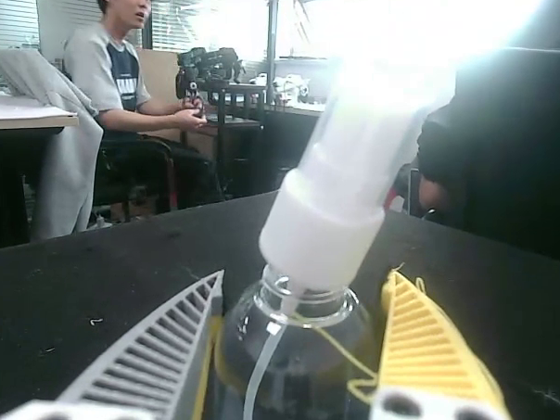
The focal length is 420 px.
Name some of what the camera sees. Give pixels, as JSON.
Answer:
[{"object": "clear plastic bottle", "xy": [294, 361]}]

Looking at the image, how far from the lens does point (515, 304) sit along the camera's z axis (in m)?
0.272

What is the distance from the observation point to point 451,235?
14.18 inches

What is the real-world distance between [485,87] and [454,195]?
0.161m

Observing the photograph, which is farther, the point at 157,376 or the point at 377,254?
the point at 377,254

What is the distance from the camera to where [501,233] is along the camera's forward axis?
0.557 metres

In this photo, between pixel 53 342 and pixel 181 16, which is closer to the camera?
pixel 53 342

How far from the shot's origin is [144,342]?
0.094 meters

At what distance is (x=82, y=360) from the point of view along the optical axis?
20.2 cm

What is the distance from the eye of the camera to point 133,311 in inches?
9.42

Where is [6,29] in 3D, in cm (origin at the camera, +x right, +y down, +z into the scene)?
(-153.6, -101.7, 232.6)

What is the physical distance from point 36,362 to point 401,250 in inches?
9.75

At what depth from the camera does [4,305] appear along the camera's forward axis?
23.7cm

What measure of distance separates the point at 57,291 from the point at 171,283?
0.219 ft

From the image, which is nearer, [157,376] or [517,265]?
[157,376]

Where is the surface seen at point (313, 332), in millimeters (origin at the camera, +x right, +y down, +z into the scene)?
(8, 28, 99)

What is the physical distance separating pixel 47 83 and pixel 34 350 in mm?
995

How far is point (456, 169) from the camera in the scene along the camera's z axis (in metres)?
0.603
